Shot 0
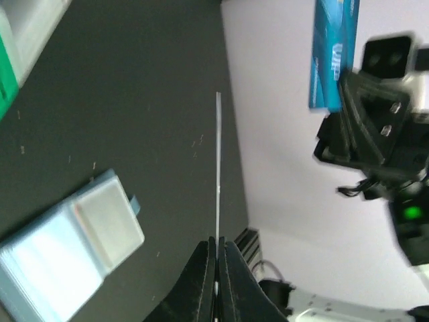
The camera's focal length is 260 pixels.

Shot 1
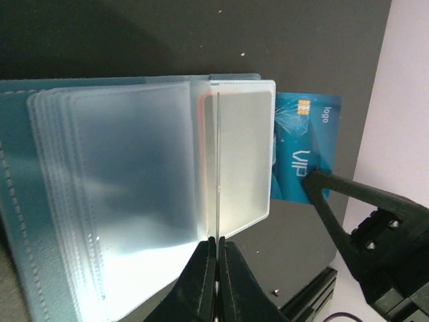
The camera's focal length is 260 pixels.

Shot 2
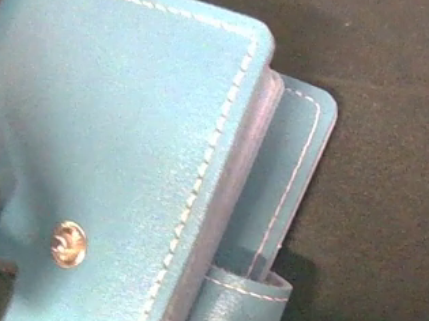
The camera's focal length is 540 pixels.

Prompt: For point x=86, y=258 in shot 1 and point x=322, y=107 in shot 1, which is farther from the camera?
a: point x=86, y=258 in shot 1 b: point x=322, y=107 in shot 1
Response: b

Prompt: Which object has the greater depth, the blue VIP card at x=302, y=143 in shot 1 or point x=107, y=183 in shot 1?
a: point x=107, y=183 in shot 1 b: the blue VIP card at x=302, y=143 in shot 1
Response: b

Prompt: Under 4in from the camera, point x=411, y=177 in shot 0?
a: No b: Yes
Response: a

